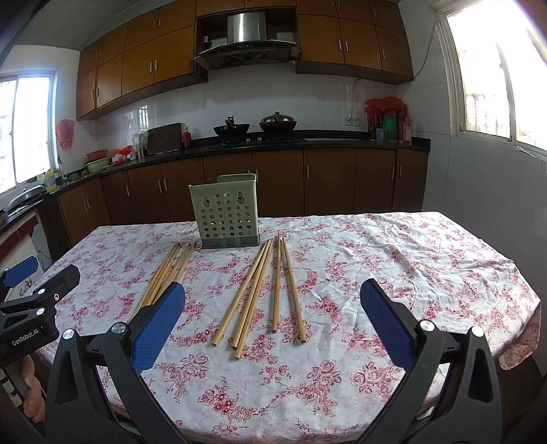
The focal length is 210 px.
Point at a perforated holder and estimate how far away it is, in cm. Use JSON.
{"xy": [225, 205], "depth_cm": 40.5}
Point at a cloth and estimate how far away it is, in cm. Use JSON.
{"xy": [318, 390], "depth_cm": 16.3}
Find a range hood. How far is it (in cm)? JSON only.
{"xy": [248, 46], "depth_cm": 123.6}
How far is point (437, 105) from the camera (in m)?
1.159
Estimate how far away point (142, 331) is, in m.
0.064
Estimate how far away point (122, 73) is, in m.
1.271
